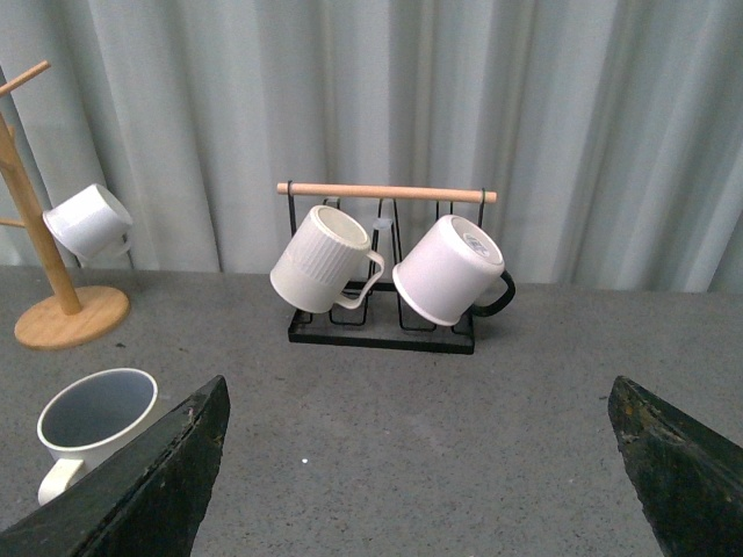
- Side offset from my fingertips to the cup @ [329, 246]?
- Around 54 mm to the left.
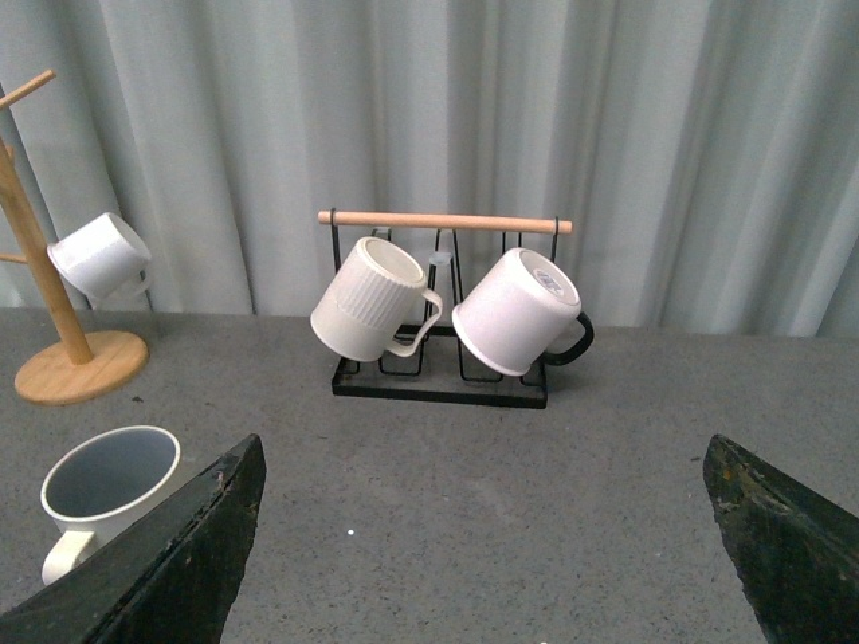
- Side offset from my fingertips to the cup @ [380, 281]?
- Around 54 mm to the left.
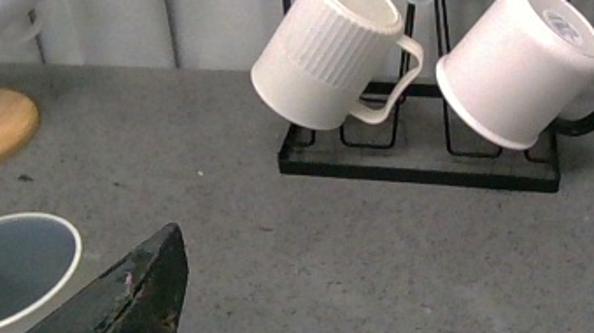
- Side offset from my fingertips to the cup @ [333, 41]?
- Around 57 mm to the left.
